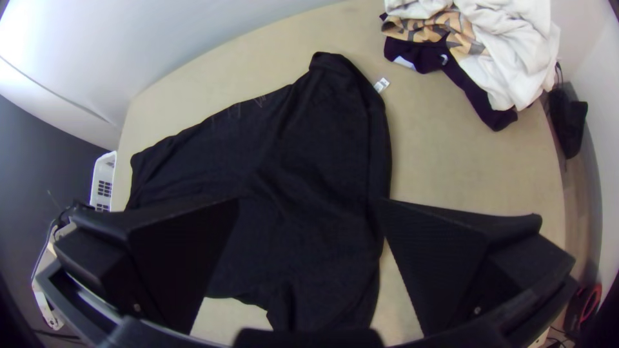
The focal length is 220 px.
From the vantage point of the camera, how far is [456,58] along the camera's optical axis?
231mm

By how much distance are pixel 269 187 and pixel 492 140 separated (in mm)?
344

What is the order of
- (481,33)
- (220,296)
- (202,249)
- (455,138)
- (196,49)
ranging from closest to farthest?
1. (202,249)
2. (481,33)
3. (455,138)
4. (220,296)
5. (196,49)

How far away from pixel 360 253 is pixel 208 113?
1.336ft

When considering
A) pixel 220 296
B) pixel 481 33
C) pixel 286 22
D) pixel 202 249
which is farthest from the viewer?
pixel 286 22

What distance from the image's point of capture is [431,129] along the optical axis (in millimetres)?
278

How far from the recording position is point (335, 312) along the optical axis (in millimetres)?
235

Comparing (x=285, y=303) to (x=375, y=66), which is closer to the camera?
(x=285, y=303)

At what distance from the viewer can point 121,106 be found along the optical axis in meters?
0.736

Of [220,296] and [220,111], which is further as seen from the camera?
[220,111]

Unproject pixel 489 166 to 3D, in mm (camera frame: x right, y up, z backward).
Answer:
(248, -26, -231)

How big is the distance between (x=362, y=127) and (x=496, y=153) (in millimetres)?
206

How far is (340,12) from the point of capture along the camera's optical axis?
0.408 meters

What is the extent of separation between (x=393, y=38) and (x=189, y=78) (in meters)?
0.521

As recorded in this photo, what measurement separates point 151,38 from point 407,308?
85.2 cm

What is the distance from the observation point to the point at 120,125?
88.6 centimetres

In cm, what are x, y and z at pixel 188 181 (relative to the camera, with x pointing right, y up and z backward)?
(-24.7, -6.9, -40.0)

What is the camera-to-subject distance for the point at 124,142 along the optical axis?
0.614 metres

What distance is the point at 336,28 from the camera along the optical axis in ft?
1.302

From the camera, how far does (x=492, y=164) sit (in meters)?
0.230

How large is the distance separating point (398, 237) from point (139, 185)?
0.645 m

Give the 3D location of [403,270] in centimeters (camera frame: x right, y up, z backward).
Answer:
(4.0, -5.3, -7.8)
